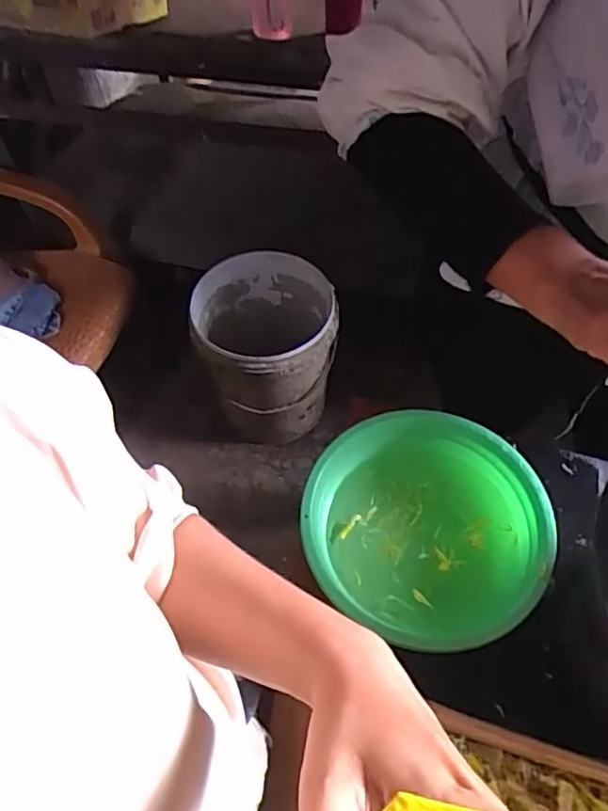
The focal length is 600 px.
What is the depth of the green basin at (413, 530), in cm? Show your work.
Opposite edges: (299, 527), (556, 527)
Real size ≈ 25.4 cm
Size in pixels = 556 − 299 = 257 px
Depth = focal length × real size ÷ size in pixels = 600 × 25.4 ÷ 257 = 59.3 cm
